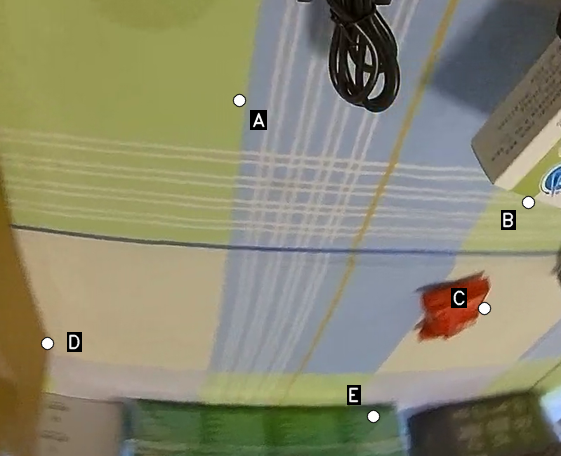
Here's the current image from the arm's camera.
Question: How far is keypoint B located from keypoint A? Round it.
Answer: Around 18 cm.

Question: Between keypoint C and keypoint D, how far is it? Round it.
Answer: Around 35 cm.

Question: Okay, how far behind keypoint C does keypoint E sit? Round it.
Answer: Around 12 cm.

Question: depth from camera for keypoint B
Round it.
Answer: Around 29 cm.

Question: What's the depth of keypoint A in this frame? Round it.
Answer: Around 22 cm.

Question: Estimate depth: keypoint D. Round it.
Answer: Around 39 cm.

